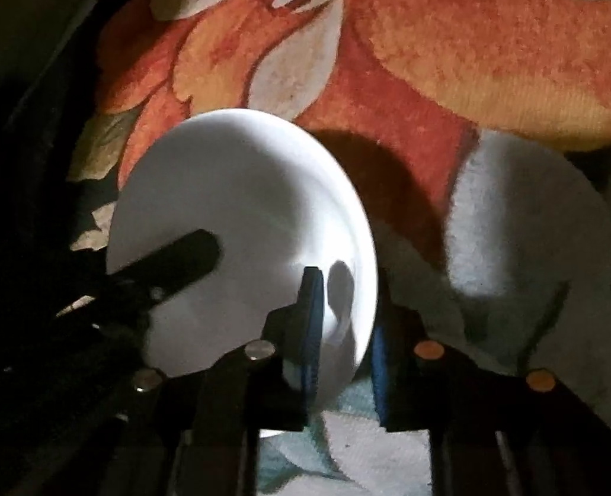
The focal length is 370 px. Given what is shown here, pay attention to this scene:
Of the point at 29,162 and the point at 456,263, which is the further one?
the point at 29,162

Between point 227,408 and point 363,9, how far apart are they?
163mm

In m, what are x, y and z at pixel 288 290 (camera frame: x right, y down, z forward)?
(-0.007, 0.018, 0.148)

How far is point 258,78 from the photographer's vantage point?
163mm

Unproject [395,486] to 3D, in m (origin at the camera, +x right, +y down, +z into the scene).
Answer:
(0.036, 0.107, 0.132)

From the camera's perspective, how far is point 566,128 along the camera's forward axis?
0.337ft

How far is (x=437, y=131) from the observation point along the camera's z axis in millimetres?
126

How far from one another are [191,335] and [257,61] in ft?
0.435

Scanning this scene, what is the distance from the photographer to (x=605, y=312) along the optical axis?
0.097m

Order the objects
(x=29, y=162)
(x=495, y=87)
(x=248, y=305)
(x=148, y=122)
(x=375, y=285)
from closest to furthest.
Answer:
1. (x=375, y=285)
2. (x=495, y=87)
3. (x=248, y=305)
4. (x=148, y=122)
5. (x=29, y=162)

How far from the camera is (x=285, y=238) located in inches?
5.78

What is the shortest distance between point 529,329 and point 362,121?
104 mm

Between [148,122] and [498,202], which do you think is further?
[148,122]

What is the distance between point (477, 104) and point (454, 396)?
4.15 inches

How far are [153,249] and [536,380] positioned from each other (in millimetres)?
141

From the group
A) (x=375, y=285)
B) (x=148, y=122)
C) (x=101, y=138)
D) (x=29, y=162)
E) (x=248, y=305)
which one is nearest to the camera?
(x=375, y=285)

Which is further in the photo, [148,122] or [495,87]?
[148,122]

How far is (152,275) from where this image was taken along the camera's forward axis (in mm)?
125

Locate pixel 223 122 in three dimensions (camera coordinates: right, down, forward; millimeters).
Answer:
(-29, -42, 119)

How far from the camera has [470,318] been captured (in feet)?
0.398

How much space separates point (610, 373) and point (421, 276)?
8.7cm

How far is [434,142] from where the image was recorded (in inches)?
4.98

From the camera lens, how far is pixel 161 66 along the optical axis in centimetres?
19.9
